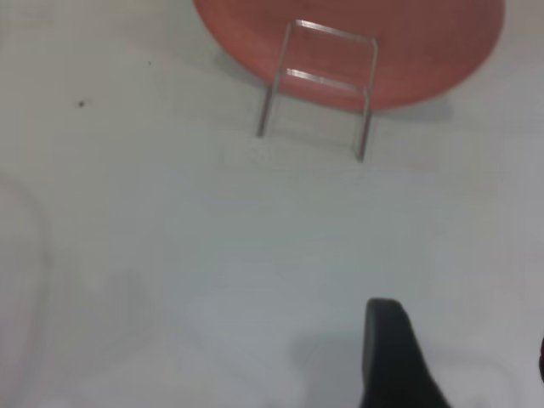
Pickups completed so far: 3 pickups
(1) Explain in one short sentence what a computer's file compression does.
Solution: It encodes data in a more compact form so that files take up less storage space.
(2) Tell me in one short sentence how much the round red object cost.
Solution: I can't tell what it cost from the photo.
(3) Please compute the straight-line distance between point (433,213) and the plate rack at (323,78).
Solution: ~14.0 cm
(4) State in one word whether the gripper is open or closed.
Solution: Open
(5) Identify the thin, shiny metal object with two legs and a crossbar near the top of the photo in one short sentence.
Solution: It looks like a small wire rack or stand.
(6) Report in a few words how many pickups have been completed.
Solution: 3 pickups
